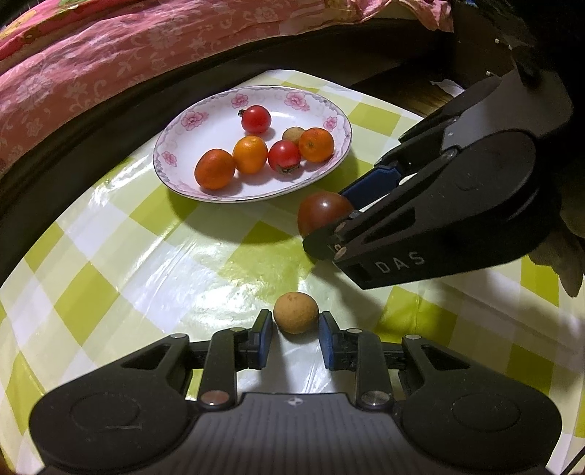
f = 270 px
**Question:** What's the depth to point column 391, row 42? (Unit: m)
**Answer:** Looks like 0.556 metres.

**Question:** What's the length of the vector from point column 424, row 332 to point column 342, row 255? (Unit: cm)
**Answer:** Somewhere around 9.7 centimetres.

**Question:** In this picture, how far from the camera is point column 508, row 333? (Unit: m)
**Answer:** It's about 0.150 metres away.

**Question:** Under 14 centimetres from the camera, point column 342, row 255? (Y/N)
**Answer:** Y.

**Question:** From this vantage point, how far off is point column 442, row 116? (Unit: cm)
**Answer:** Estimated at 12.1 centimetres.

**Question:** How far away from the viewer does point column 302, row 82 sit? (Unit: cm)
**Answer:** The camera is 32.4 centimetres from point column 302, row 82.

